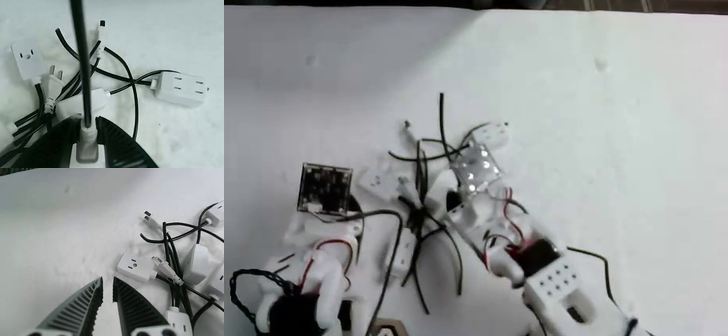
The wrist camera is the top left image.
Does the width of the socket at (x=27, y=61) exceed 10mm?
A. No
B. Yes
B

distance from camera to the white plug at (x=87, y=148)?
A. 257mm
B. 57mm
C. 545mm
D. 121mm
D

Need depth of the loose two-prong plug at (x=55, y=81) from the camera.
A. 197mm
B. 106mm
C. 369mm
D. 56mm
A

